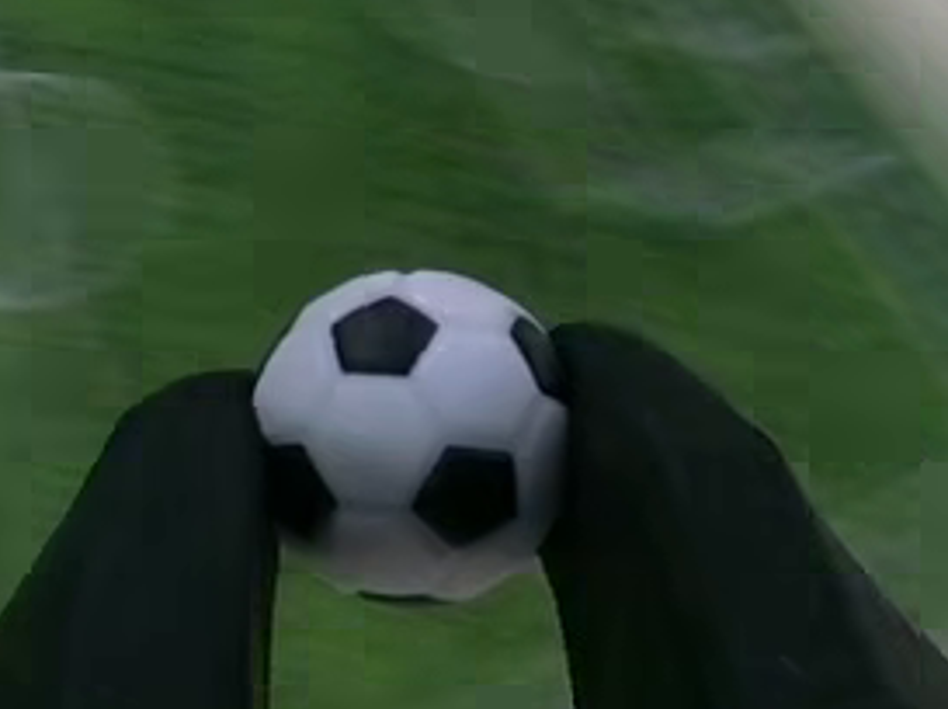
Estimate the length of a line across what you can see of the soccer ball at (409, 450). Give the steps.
Actual span ≈ 2.2 cm
Opposite edges: (409, 272), (409, 599)
Span in the image = 599 - 272 = 327 px
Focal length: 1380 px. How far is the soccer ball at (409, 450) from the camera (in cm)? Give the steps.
Distance = focal length * actual span / span in the image = 1380 * 2.2 / 327 = 9.3 cm
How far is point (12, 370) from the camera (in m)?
0.17
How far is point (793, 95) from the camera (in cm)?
18.5
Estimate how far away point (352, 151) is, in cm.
18.4
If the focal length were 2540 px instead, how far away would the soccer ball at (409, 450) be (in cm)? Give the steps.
Distance = focal length * actual span / span in the image = 2540 * 2.2 / 327 = 17.1 cm
